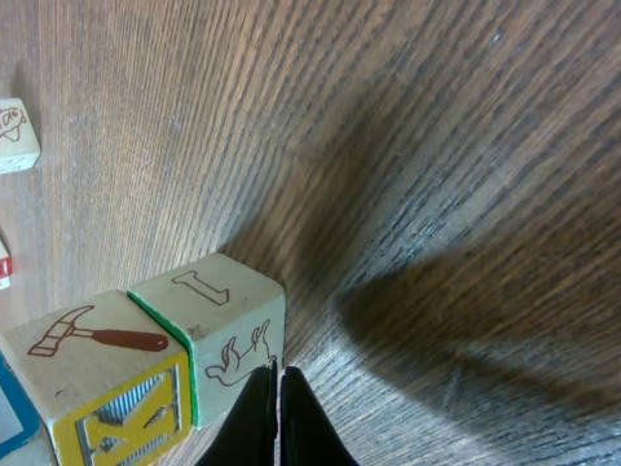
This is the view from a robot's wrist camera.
The surface at (317, 100) is further than the surface at (492, 106) by how much?
1) 3.2 centimeters
2) 5.1 centimeters
3) 2.0 centimeters
4) 8.1 centimeters
3
Where along the depth axis is the surface at (141, 288), counting from the camera?
1) 21.7 centimeters
2) 9.9 centimeters
3) 4.5 centimeters
4) 47.5 centimeters
2
Tell me if the surface at (466, 22) is beyond 11 centimeters from the camera.
1) No
2) Yes
1
I need the actual distance from the surface at (141, 288) to the surface at (157, 64), not the on-screen one.
1) 3.2 centimeters
2) 1.6 centimeters
3) 6.6 centimeters
4) 13.4 centimeters
3
How far do you reckon the surface at (97, 100) is from the surface at (229, 181)?
1) 10.8 centimeters
2) 7.7 centimeters
2
Give me the depth of the surface at (229, 181).
1) 17.2 centimeters
2) 11.3 centimeters
3) 4.9 centimeters
4) 7.4 centimeters
2
